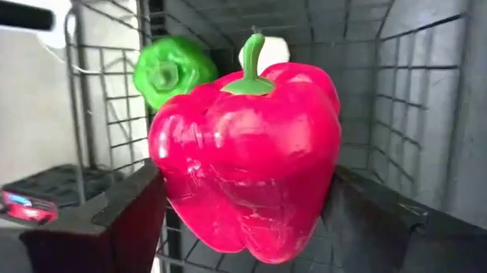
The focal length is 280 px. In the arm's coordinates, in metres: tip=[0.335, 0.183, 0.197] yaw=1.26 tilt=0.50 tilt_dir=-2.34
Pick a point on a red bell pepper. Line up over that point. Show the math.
Red bell pepper: at (249, 158)
Spot straight below the gripper: (242, 170)
Gap right in the picture ≈ 0.013 m
Gap up in the picture ≈ 0.013 m
Picture right, in the arm's axes = (cos(yaw), sin(yaw)) = (cos(1.26), sin(1.26)) = (0.306, 0.952)
Picture up, in the arm's axes = (-sin(yaw), cos(yaw)) = (-0.952, 0.306)
Move = gap right × picture right + gap up × picture up = 0.013 × (0.306, 0.952) + 0.013 × (-0.952, 0.306) = (-0.008, 0.016) m
Goal = tip + move = (0.335, 0.183) + (-0.008, 0.016) = (0.327, 0.199) m
Length of the move = √((-0.008)² + 0.016²) = 0.018 m
Lined up before moving (within 0.02 m)? 0.018 < 0.02, so yes
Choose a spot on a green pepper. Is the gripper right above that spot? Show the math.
Green pepper: at (172, 68)
Spot straight below the gripper: (242, 170)
Gap right in the picture ≈ -0.113 m
Gap up in the picture ≈ 0.049 m
Picture right, in the arm's axes = (cos(yaw), sin(yaw)) = (cos(1.26), sin(1.26)) = (0.306, 0.952)
Picture up, in the arm's axes = (-sin(yaw), cos(yaw)) = (-0.952, 0.306)
Move = gap right × picture right + gap up × picture up = -0.113 × (0.306, 0.952) + 0.049 × (-0.952, 0.306) = (-0.081, -0.093) m
Goal = tip + move = (0.335, 0.183) + (-0.081, -0.093) = (0.254, 0.090) m
Length of the move = √((-0.081)² + (-0.093)²) = 0.123 m
Lined up (within 0.02 m)? 0.123 ≥ 0.02, so no
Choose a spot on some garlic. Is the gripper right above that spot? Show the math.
Garlic: at (272, 48)
Spot straight below the gripper: (242, 170)
Gap right in the picture ≈ -0.030 m (measured parallel to the ground, though from here the point appears right of the landing spot)
Gap up in the picture ≈ 0.067 m
Picture right, in the arm's axes = (cos(yaw), sin(yaw)) = (cos(1.26), sin(1.26)) = (0.306, 0.952)
Picture up, in the arm's axes = (-sin(yaw), cos(yaw)) = (-0.952, 0.306)
Move = gap right × picture right + gap up × picture up = -0.030 × (0.306, 0.952) + 0.067 × (-0.952, 0.306) = (-0.073, -0.008) m
Goal = tip + move = (0.335, 0.183) + (-0.073, -0.008) = (0.262, 0.175) m
Length of the move = √((-0.073)² + (-0.008)²) = 0.073 m
Lined up (within 0.02 m)? 0.073 ≥ 0.02, so no
